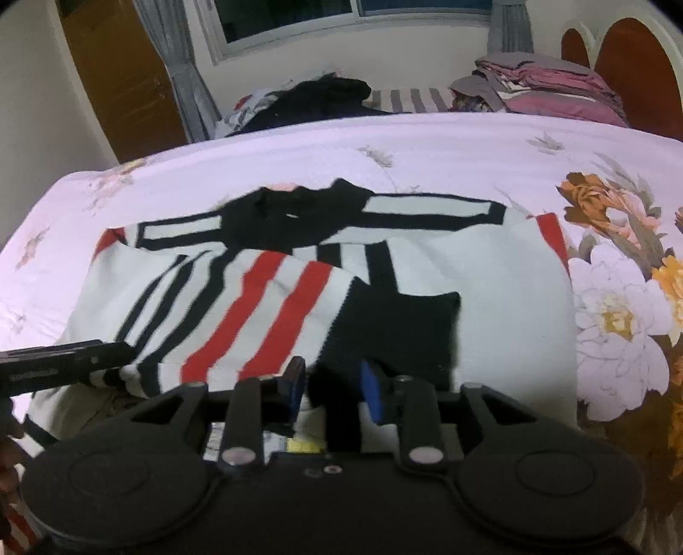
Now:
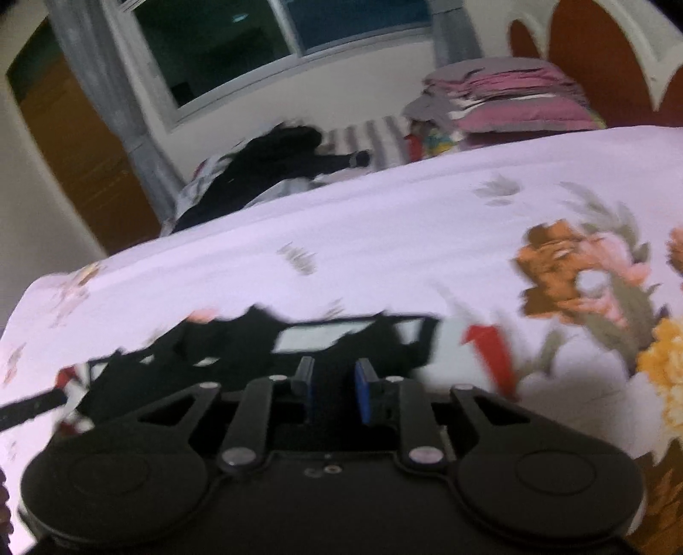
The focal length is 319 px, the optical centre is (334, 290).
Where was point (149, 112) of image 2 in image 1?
[198, 43]
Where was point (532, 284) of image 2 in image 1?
[571, 204]
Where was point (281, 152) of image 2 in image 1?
[329, 97]
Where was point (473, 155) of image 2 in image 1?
[527, 118]
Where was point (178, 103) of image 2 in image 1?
[227, 39]
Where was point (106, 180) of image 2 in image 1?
[141, 102]
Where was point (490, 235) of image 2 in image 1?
[540, 169]
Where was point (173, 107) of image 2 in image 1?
[224, 41]
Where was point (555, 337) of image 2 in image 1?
[591, 239]
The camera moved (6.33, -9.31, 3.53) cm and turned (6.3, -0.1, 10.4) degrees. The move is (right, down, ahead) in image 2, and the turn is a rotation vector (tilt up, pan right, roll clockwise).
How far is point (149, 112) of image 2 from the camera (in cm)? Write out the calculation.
Same point in image 1: (198, 43)
Lens distortion: too large to triangulate
Depth by eye ≈ 151.1 cm
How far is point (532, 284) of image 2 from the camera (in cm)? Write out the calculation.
Same point in image 1: (571, 204)
Lens distortion: too large to triangulate
Depth by eye ≈ 21.3 cm
